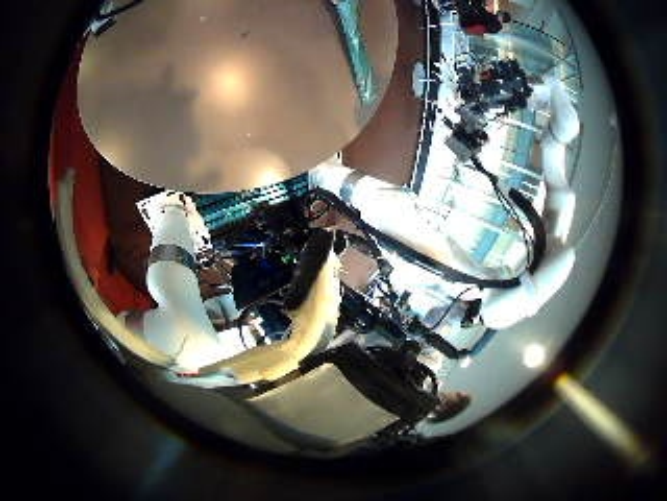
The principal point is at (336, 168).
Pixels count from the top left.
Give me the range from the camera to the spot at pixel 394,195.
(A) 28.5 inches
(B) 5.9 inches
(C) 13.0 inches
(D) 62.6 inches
(C) 13.0 inches
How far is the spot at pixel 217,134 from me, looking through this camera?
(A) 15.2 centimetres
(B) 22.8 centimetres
(B) 22.8 centimetres
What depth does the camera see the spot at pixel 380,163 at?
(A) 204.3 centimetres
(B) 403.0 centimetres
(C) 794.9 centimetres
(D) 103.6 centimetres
(A) 204.3 centimetres
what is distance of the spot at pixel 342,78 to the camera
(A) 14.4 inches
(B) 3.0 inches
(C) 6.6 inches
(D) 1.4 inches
(A) 14.4 inches
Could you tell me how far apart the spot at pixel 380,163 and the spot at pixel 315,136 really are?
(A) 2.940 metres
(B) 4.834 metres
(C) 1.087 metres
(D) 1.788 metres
(D) 1.788 metres
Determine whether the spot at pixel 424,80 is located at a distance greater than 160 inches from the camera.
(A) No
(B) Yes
(A) No
